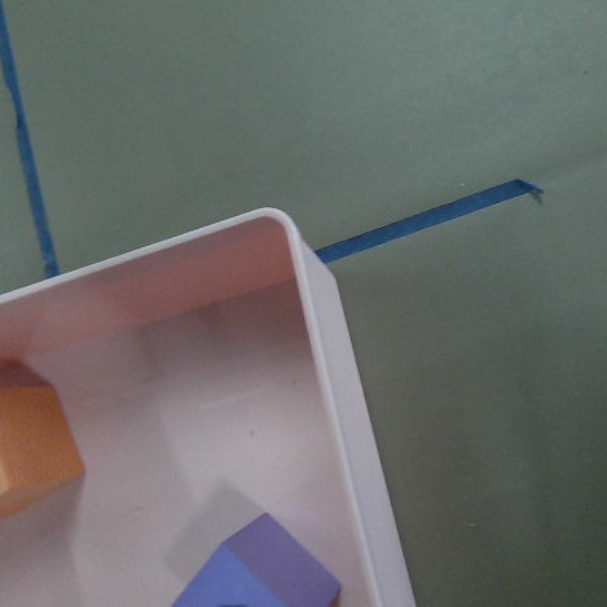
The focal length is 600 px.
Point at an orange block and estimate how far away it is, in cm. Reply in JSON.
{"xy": [21, 454], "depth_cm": 33.1}
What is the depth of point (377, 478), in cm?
31.6
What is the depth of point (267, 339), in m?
0.364
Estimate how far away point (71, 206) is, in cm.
40.3
